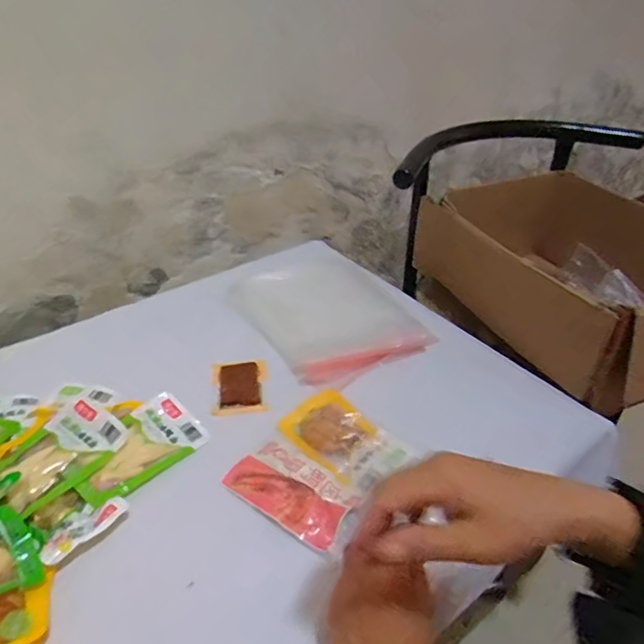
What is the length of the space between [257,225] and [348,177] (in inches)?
9.42

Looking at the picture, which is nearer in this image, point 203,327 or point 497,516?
point 497,516

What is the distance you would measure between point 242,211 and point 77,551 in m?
0.712

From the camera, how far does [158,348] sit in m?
0.902

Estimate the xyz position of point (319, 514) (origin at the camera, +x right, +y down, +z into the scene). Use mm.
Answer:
(-2, 184, 500)

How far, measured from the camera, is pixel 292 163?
103.1cm

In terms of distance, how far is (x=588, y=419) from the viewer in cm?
63.8

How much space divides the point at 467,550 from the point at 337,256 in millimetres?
668

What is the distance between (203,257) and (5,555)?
687mm

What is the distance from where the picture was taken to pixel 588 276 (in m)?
0.885

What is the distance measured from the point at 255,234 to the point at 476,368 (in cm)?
56.2

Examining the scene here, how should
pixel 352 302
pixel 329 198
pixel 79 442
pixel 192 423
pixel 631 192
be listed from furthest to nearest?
pixel 631 192 > pixel 329 198 > pixel 352 302 > pixel 192 423 > pixel 79 442

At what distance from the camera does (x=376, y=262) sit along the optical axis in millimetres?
1277

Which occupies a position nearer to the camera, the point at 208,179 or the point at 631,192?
the point at 208,179

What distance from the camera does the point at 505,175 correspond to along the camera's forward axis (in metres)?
1.450

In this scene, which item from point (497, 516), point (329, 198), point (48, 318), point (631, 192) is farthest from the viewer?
point (631, 192)

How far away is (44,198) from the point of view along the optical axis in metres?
0.793

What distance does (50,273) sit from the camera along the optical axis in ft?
2.800

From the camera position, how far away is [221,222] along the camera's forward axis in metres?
1.018

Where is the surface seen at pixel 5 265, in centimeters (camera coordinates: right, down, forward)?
(-48.2, -8.6, 80.5)

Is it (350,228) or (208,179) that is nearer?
(208,179)

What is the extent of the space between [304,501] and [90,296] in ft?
1.994

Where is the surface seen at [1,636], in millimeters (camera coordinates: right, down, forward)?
(-245, 240, 402)
